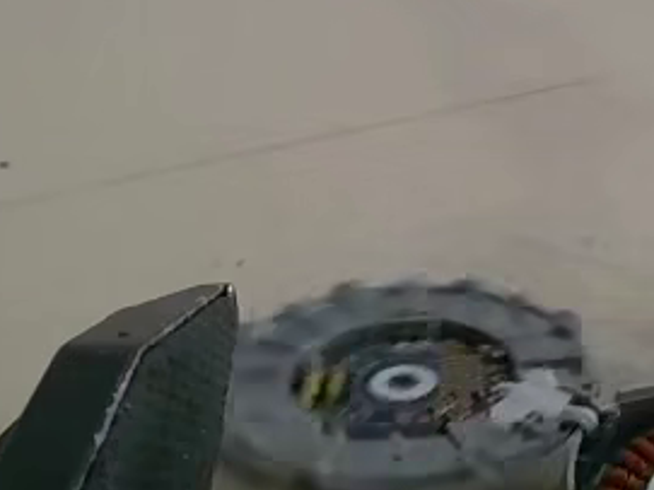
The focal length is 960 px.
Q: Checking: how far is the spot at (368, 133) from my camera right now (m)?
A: 0.312
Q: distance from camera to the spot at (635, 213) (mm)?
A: 289
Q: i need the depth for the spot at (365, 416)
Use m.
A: 0.181
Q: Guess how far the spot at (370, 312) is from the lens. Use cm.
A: 20.9
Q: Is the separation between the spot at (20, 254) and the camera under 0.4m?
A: Yes
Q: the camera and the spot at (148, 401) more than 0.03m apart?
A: Yes
